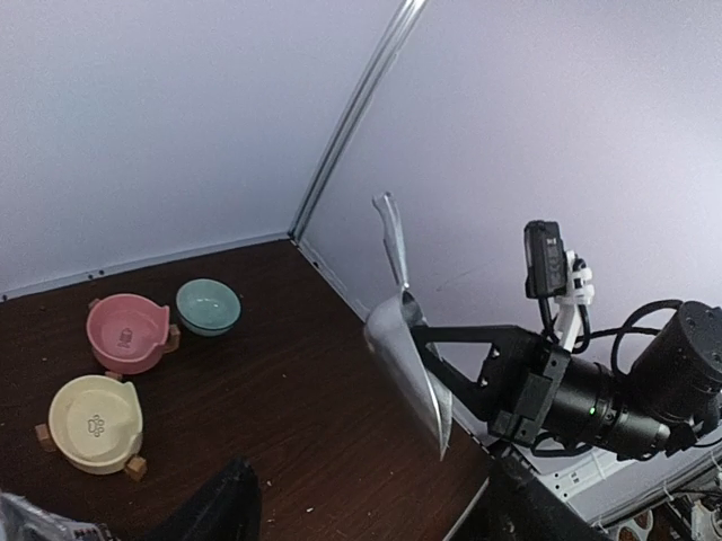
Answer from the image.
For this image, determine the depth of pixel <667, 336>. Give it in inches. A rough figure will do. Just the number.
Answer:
7
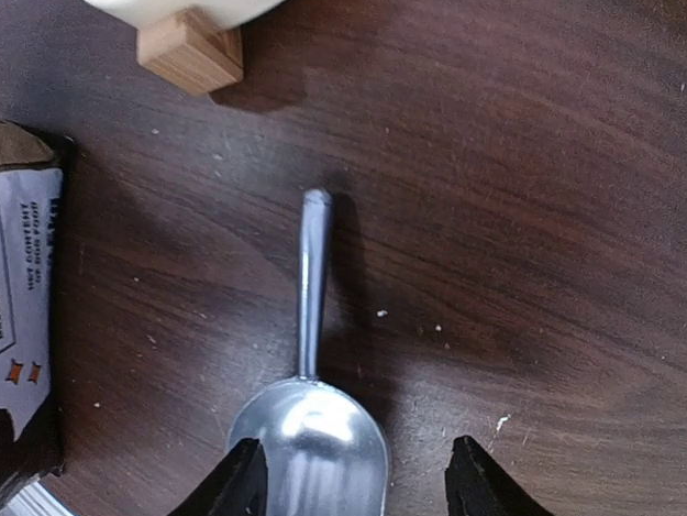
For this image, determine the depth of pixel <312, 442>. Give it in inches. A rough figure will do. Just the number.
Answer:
5
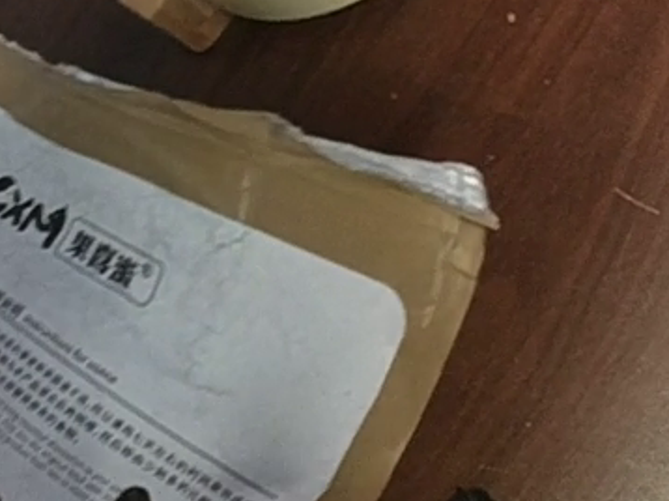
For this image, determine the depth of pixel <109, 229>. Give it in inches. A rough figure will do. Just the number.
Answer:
7
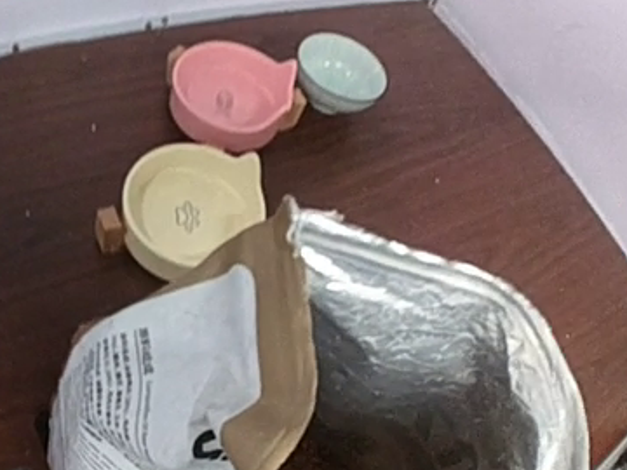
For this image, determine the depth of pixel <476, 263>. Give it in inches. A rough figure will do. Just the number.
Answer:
26
